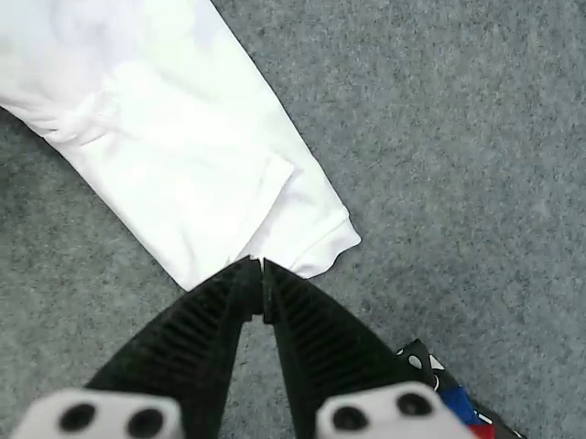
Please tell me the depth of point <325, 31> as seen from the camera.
around 27.3 cm

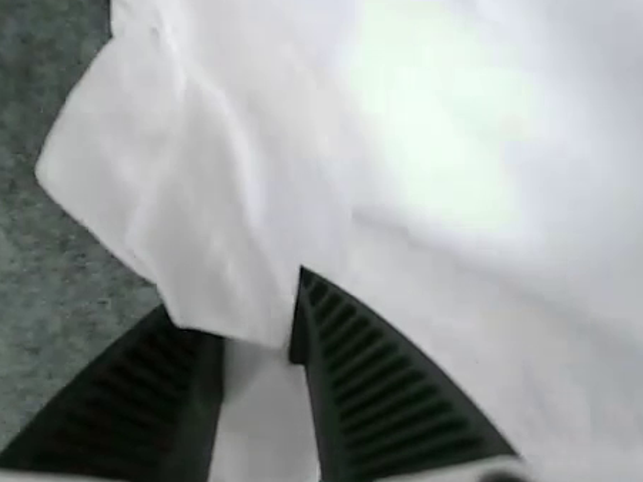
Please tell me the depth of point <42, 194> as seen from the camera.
around 17.2 cm

